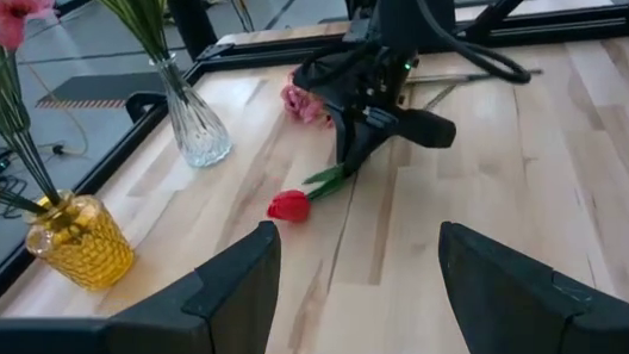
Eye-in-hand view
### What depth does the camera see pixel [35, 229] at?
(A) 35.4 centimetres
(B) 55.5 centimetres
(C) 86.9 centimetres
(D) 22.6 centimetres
(A)

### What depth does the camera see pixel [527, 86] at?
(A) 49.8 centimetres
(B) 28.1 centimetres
(A)

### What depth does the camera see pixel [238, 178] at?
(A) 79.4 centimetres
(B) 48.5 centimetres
(B)

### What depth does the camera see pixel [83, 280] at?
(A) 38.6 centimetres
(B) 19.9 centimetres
(A)

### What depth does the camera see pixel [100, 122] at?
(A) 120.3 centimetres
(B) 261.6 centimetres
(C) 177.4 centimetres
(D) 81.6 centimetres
(B)

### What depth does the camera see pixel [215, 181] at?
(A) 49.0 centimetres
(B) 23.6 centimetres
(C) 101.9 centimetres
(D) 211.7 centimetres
(A)

